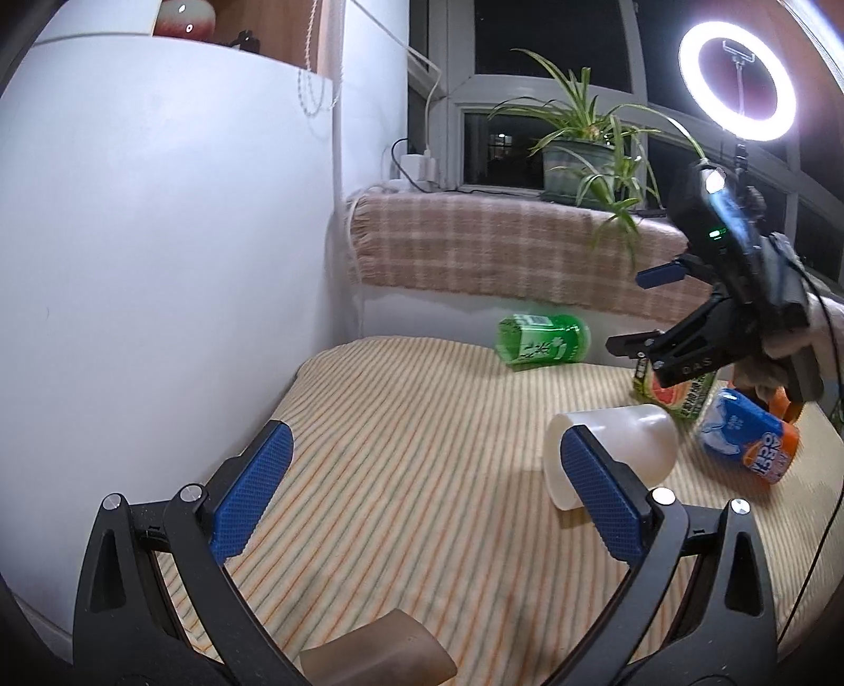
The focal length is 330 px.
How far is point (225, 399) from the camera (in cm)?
29.0
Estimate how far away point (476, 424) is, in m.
0.300
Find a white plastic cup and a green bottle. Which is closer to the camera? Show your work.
White plastic cup: pixel (629, 447), depth ~ 17.7 cm
Green bottle: pixel (544, 340), depth ~ 37.3 cm
Depths: 17.7 < 37.3
Closer: white plastic cup
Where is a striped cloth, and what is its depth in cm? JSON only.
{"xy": [411, 431], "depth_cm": 28.9}
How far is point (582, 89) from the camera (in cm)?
38.2
